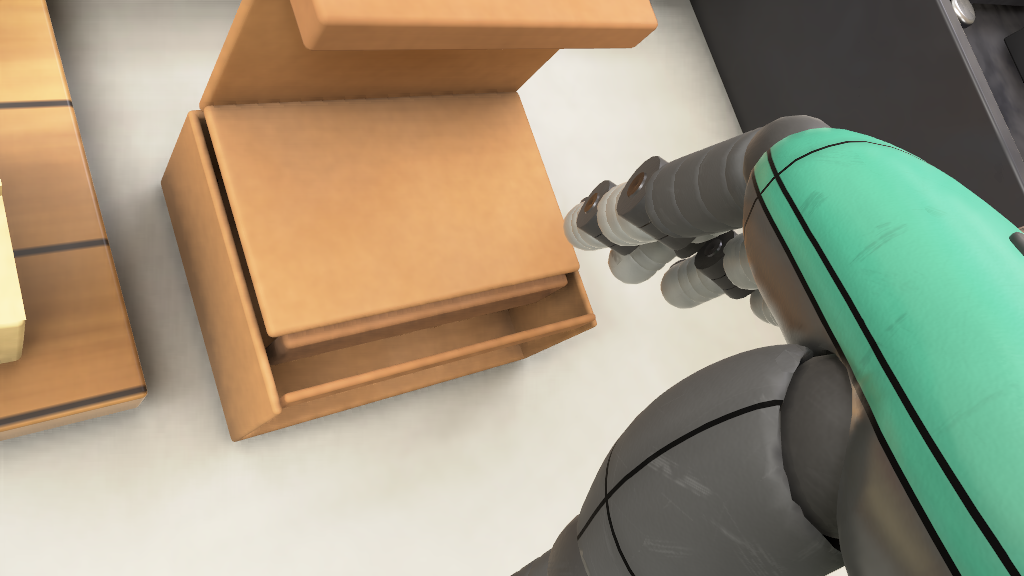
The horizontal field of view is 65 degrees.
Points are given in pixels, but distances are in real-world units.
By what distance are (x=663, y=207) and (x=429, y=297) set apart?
121 millimetres

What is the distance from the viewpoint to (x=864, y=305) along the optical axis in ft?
0.310

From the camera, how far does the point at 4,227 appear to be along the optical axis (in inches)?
7.97

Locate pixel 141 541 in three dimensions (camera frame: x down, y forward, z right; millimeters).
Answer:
(81, 259, -119)

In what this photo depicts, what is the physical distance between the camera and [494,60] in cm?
28.8

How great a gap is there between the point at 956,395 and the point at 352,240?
20.8cm

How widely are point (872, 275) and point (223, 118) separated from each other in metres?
0.211

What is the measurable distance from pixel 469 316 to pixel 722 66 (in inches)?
10.96

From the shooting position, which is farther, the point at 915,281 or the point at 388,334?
the point at 388,334

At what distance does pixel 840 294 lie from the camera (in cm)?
9.8

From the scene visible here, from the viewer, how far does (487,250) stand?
289 mm

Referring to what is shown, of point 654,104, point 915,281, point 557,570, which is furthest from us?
point 654,104

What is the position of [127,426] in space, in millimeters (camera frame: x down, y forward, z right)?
(46, 267, -127)

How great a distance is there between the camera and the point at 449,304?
0.915 ft

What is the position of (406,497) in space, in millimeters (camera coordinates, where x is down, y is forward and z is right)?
(80, 309, -40)

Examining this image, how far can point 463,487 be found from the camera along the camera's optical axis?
32.3cm

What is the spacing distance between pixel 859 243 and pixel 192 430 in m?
0.239

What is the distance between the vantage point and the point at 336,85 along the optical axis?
0.876 ft

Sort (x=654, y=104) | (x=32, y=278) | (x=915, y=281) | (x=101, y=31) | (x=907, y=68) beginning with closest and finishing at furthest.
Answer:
(x=915, y=281) < (x=32, y=278) < (x=101, y=31) < (x=907, y=68) < (x=654, y=104)

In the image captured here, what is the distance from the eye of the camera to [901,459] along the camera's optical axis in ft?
0.263

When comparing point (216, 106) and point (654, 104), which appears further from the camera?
point (654, 104)

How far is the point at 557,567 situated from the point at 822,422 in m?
0.052

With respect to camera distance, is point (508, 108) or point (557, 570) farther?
point (508, 108)
